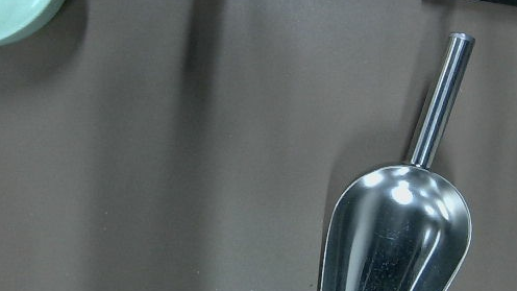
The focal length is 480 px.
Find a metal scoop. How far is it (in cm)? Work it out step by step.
Location: (397, 269)
Edges: (372, 170), (472, 229)
Size in pixels = √((472 - 372)² + (229 - 170)²) = 116 px
Actual size ≈ 8.0 cm
Distance from the camera = focal length · actual size / size in pixels = 480 · 8.0 / 116 = 33.1 cm
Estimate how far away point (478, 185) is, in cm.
37.5
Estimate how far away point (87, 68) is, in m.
0.369
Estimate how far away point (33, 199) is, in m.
0.364
